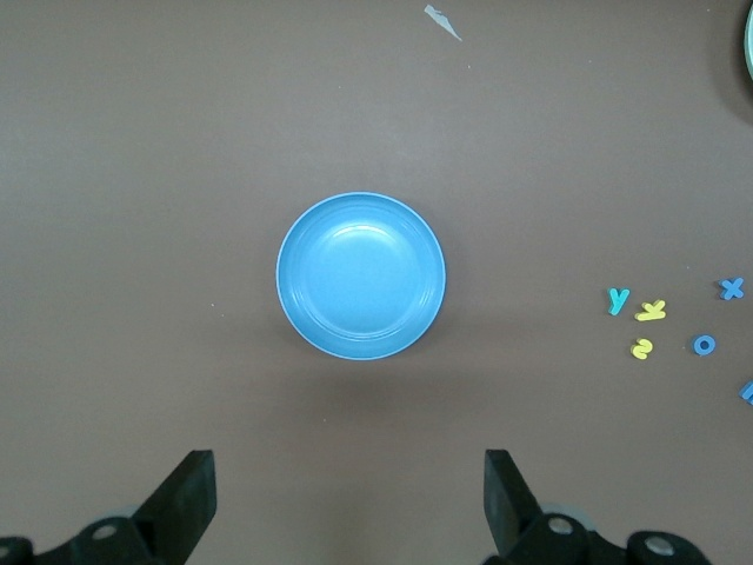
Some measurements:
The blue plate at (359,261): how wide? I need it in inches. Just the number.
7.7
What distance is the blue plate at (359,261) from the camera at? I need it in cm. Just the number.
54.7
